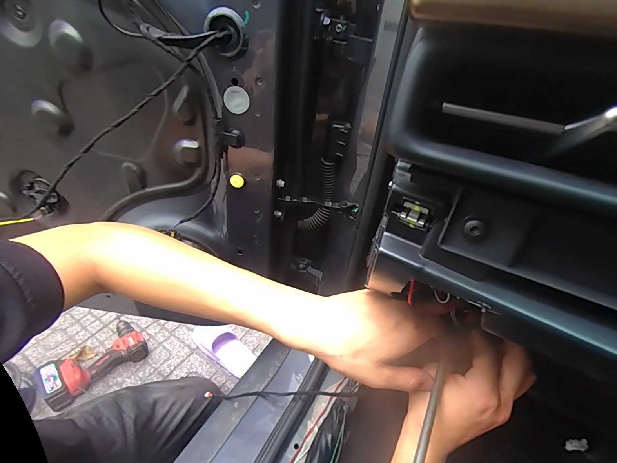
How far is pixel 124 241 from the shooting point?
1.029ft

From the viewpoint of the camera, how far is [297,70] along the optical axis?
14.24 inches

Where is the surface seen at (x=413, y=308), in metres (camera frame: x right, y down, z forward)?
(0.096, 0.070, 0.282)

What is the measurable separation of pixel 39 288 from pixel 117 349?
842mm

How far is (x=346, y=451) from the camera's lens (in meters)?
0.519

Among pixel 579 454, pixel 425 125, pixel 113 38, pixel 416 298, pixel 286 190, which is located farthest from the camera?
pixel 579 454

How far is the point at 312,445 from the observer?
47.2cm

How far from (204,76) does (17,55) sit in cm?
23.5

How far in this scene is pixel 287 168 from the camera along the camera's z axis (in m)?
0.429

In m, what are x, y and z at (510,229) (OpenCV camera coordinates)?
(0.084, -0.001, 0.128)

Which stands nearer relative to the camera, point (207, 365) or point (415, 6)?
point (415, 6)

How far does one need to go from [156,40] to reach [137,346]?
36.54 inches

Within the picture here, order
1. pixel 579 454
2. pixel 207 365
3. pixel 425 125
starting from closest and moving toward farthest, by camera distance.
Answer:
1. pixel 425 125
2. pixel 579 454
3. pixel 207 365

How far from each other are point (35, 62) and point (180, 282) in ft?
1.058

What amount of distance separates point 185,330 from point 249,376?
1.636 feet

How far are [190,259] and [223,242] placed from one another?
185mm

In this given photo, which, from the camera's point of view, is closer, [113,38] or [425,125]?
[425,125]

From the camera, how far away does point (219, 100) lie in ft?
1.145

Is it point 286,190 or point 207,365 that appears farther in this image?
point 207,365

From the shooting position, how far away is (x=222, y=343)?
39.49 inches

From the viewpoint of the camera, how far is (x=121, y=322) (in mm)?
1010

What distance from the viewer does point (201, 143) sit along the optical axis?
0.390 meters

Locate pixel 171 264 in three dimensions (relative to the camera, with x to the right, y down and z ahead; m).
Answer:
(-0.136, 0.033, 0.303)
